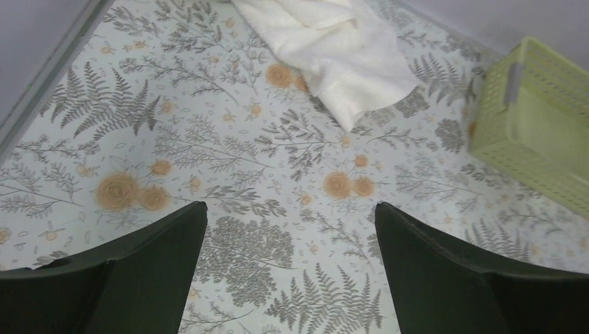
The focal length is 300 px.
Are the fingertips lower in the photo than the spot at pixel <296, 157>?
yes
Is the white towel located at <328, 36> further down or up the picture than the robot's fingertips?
up
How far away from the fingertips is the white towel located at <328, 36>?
0.382 m
